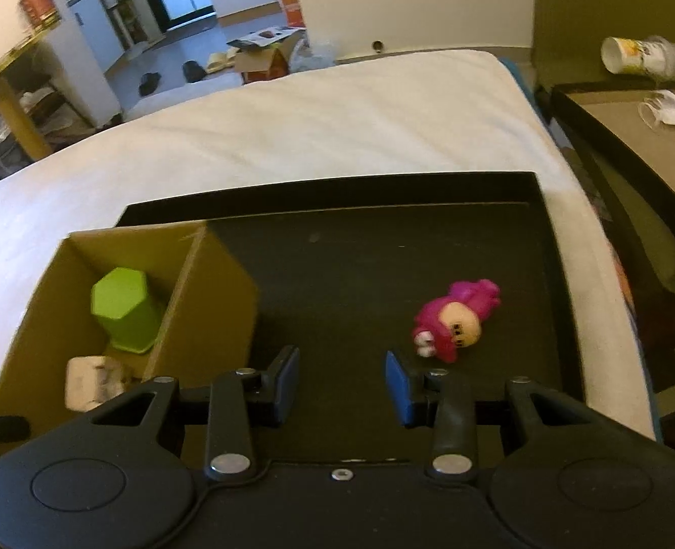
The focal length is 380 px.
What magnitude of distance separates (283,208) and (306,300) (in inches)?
4.04

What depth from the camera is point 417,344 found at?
23.2 centimetres

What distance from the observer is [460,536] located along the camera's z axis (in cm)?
4.1

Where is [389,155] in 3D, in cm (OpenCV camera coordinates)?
(5.2, -12.1, 36.9)

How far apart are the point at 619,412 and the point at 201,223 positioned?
296 millimetres

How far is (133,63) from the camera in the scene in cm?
231.7

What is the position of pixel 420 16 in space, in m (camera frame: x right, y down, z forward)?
(0.323, -1.009, 1.211)

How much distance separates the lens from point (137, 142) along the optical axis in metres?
0.523

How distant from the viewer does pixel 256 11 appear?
7.169ft

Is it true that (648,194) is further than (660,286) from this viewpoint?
Yes

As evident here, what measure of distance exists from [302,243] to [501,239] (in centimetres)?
17.0

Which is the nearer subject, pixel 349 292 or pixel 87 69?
pixel 349 292

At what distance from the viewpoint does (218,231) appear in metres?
0.362

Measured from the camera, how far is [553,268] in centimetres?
24.5

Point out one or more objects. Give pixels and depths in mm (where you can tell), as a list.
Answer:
- tray floor (357, 285): 294 mm
- side table (645, 133): 350 mm
- face mask (671, 111)
- pink figurine (453, 321): 225 mm
- box (211, 315): 210 mm
- paper cup (635, 55): 377 mm

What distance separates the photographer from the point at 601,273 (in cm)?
23.9

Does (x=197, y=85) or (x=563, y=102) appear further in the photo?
(x=197, y=85)

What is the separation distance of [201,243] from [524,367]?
0.221 metres
